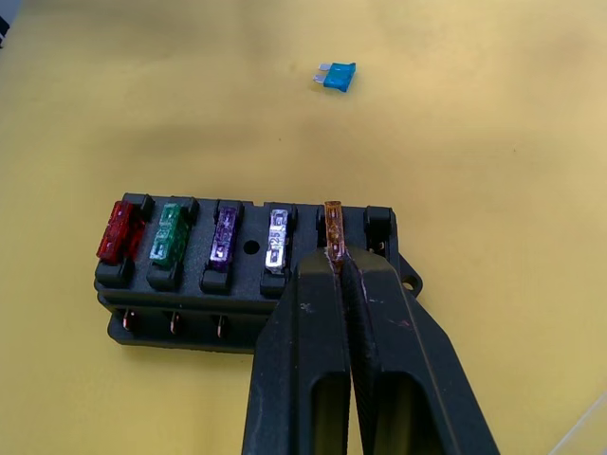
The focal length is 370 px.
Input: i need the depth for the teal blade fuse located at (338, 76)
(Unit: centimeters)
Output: About 18.0 centimeters from the camera.
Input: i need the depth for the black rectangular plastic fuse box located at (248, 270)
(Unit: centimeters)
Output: About 11.2 centimeters from the camera.
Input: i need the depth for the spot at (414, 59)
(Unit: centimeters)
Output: About 19.1 centimeters from the camera.
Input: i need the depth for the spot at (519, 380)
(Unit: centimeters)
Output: About 11.5 centimeters from the camera.
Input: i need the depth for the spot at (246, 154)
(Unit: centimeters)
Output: About 16.0 centimeters from the camera.
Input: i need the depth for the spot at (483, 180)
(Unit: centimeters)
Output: About 15.3 centimeters from the camera.
